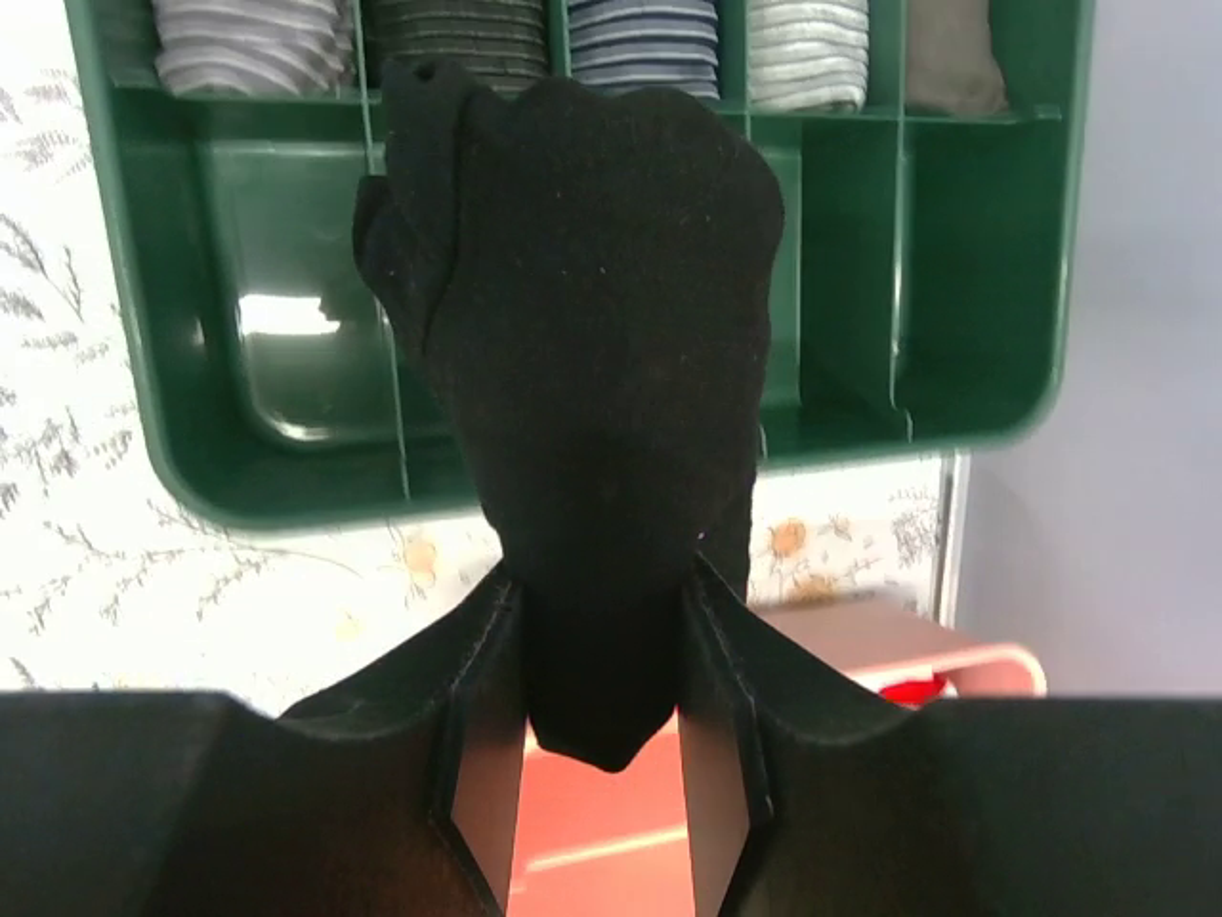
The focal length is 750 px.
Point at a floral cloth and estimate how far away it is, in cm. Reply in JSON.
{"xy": [125, 593], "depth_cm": 27.6}
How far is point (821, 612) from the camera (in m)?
0.363
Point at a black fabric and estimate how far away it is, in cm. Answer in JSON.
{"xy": [566, 247], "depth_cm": 10.0}
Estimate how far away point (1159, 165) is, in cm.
30.4
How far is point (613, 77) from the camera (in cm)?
23.3
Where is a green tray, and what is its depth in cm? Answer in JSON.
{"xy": [923, 277], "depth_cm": 32.4}
